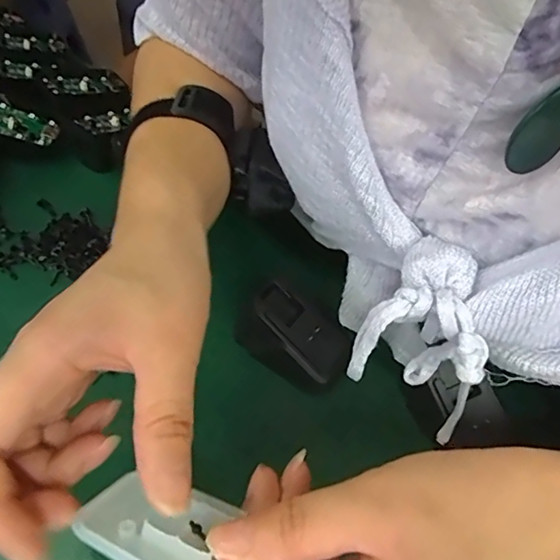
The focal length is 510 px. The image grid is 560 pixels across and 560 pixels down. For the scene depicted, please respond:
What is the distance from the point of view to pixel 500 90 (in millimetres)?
166

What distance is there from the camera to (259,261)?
0.33 meters

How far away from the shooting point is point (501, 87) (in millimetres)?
166

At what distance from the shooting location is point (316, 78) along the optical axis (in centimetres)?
19.8

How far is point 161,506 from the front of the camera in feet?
0.53

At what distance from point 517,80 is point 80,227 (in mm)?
299

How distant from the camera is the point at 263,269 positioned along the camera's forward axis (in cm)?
33.4

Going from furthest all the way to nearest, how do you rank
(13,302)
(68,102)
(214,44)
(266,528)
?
1. (68,102)
2. (13,302)
3. (214,44)
4. (266,528)

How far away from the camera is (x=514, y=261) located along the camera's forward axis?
18.1 centimetres

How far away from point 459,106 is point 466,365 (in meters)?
0.09

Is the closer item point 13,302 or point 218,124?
point 218,124

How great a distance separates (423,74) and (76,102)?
12.68 inches

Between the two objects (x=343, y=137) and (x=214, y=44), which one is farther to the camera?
(x=214, y=44)

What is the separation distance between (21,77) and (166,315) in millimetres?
350

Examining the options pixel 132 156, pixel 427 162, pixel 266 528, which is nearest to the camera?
pixel 266 528

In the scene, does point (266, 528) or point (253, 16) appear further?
point (253, 16)

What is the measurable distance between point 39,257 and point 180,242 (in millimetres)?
188

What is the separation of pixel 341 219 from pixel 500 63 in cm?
8.9

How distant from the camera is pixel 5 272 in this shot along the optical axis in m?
0.34

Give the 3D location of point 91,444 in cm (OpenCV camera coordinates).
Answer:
(-7.3, 6.3, 19.8)

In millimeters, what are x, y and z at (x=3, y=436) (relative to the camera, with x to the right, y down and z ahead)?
(-88, 50, 163)

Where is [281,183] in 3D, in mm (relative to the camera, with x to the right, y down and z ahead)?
(1, -54, 288)

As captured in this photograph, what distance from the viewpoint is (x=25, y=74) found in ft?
1.42
